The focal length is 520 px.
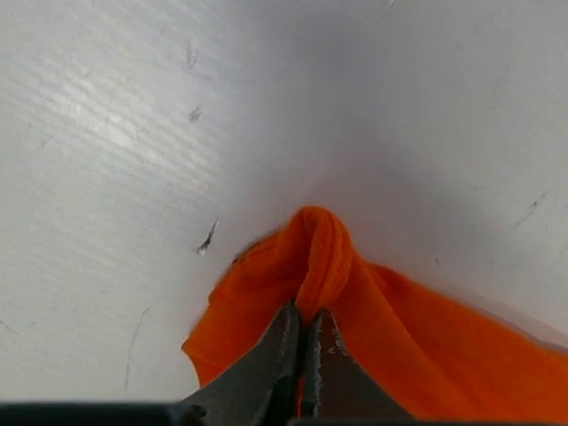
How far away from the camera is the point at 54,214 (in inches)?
6.53

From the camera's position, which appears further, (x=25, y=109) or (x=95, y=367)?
(x=95, y=367)

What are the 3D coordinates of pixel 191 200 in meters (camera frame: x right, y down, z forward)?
(-0.028, -0.004, 0.164)

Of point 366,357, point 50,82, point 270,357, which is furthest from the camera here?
point 366,357

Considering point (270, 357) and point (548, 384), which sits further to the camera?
point (548, 384)

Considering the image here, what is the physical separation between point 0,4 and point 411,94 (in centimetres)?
11.1

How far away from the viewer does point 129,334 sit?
184 mm

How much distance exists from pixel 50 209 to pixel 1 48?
0.152ft

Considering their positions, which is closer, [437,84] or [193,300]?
[437,84]

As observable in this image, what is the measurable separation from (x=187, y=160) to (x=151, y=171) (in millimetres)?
11

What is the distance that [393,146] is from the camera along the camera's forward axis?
158 millimetres

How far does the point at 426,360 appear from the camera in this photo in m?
0.180

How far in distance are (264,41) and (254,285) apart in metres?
0.074

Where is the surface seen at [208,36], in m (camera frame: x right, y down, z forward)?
(-0.020, -0.047, 0.146)

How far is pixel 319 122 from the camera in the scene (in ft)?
0.509

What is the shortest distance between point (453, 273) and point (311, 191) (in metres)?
0.059

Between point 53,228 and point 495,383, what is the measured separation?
0.166 meters

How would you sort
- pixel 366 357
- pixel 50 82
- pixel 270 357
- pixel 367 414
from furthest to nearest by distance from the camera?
pixel 366 357 > pixel 50 82 > pixel 270 357 > pixel 367 414

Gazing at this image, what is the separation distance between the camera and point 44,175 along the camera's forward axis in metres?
0.161

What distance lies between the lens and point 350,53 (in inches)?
5.82

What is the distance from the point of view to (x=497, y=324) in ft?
0.588

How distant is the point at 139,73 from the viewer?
15.0 centimetres

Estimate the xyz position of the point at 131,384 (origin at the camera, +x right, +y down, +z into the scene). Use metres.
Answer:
(-0.056, 0.064, 0.193)
